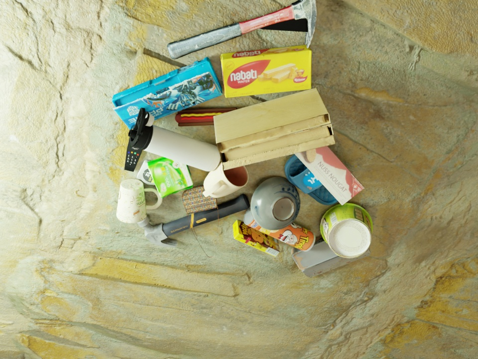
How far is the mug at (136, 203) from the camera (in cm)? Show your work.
Edges: (117, 200), (162, 200)
True span ≈ 12.0 cm
Apparent span = 162 - 117 = 45 px
Focal length ≈ 460 px
Distance from the camera = focal length × true span / apparent span = 460 × 12.0 / 45 = 122.7 cm
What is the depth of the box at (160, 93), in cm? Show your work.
Edges: (116, 113), (216, 74)
True span ≈ 24.5 cm
Apparent span = √((216 - 116)² + (113 - 74)²) = 107 px
Distance from the camera = focal length × true span / apparent span = 460 × 24.5 / 107 = 105.3 cm
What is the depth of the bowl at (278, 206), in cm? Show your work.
Edges: (275, 176), (275, 230)
True span ≈ 14.4 cm
Apparent span = 230 - 176 = 54 px
Distance from the camera = focal length × true span / apparent span = 460 × 14.4 / 54 = 122.7 cm
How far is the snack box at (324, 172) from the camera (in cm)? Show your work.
Edges: (298, 152), (344, 203)
True span ≈ 17.0 cm
Apparent span = √((344 - 298)² + (203 - 152)²) = 69 px
Distance from the camera = focal length × true span / apparent span = 460 × 17.0 / 69 = 113.3 cm
